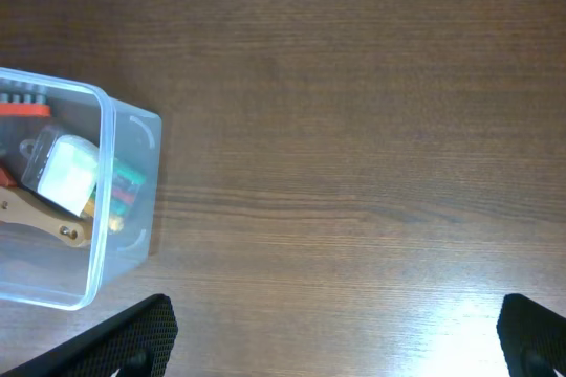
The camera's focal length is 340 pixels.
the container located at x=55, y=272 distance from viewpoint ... 382mm
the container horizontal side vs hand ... Left
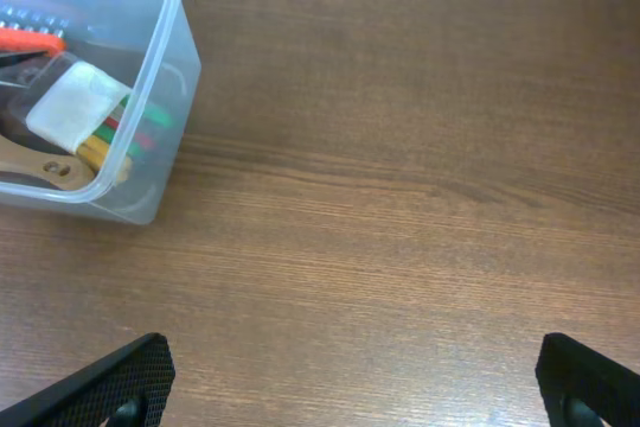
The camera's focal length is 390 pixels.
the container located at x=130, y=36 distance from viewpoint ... 344mm
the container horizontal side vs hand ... Left
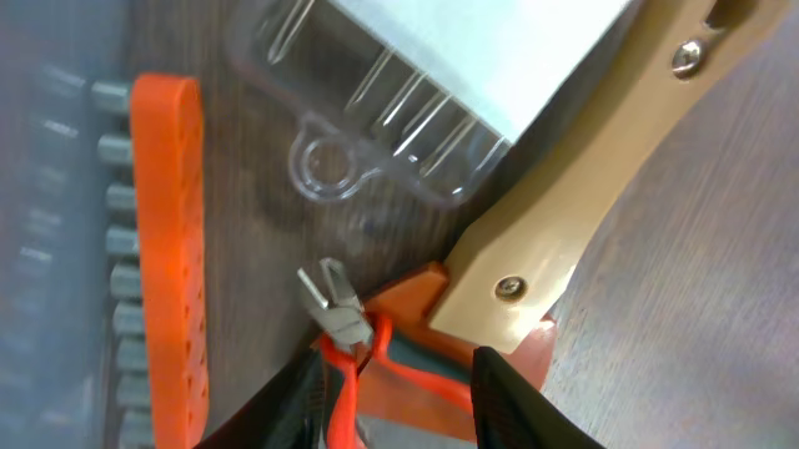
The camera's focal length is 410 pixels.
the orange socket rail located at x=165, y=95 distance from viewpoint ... 97mm
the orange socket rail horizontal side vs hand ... Left
